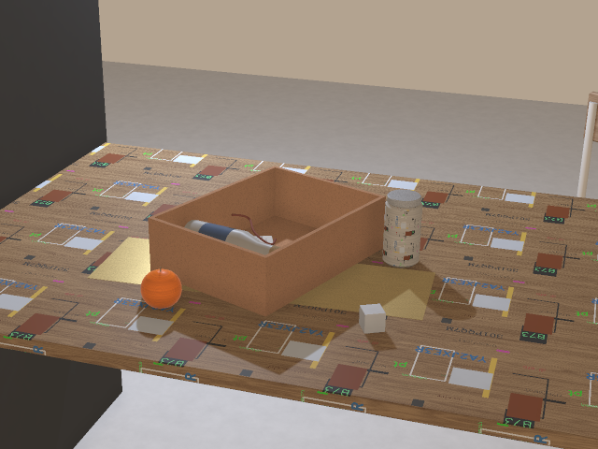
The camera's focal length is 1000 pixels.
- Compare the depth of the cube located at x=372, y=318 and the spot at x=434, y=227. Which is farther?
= spot at x=434, y=227
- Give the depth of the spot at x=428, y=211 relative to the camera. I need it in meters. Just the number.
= 2.3
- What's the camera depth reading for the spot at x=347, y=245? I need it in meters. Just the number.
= 2.0
